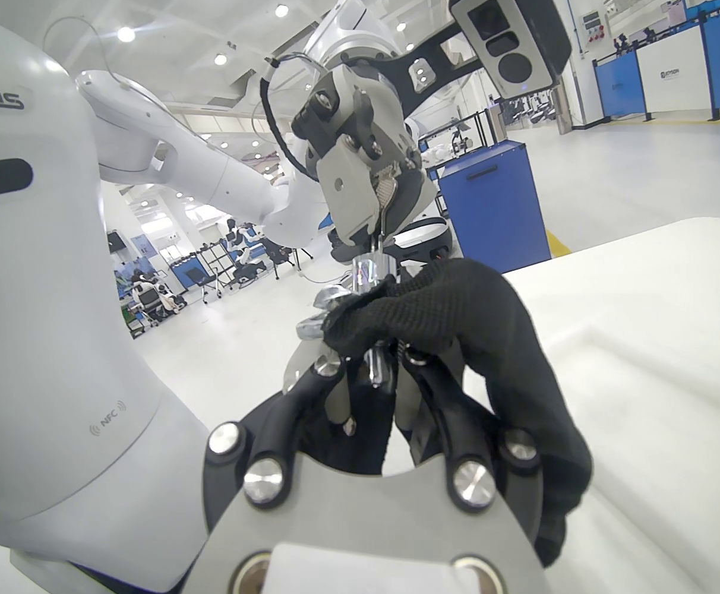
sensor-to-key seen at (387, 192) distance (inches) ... 6.1
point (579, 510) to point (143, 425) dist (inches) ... 17.3
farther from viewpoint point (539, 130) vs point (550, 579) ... point (539, 130)
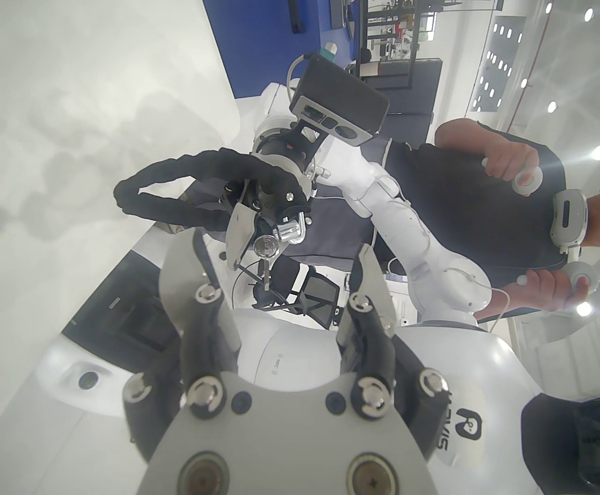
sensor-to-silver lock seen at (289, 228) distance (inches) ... 7.9
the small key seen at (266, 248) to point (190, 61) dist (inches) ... 18.1
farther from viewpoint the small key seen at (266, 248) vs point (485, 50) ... point (485, 50)
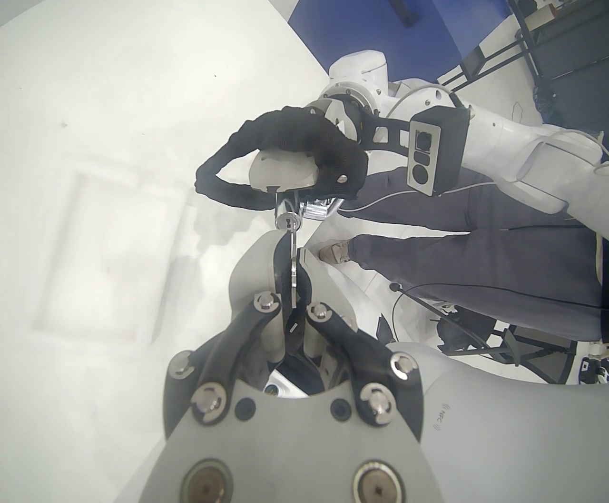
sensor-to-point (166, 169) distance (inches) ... 14.5
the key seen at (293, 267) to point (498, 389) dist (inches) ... 15.2
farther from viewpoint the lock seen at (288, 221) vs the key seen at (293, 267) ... lock
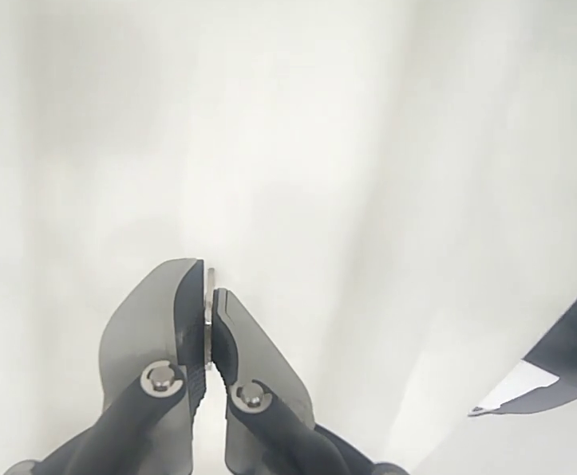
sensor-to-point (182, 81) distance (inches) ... 6.0
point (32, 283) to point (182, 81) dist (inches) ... 4.4
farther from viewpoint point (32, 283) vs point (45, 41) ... point (32, 283)
